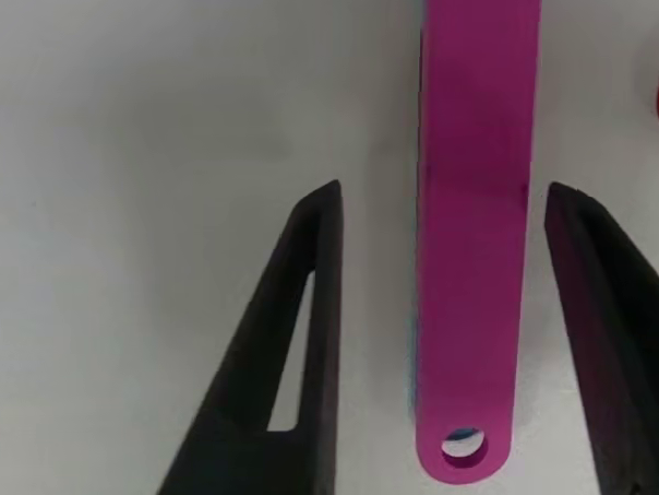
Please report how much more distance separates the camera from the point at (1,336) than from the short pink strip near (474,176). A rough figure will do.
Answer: Roughly 21 mm.
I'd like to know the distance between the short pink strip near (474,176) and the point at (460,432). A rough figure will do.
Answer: Roughly 55 mm.
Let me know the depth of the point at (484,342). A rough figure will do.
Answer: Roughly 135 mm.
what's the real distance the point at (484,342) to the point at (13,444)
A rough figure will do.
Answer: Roughly 99 mm.
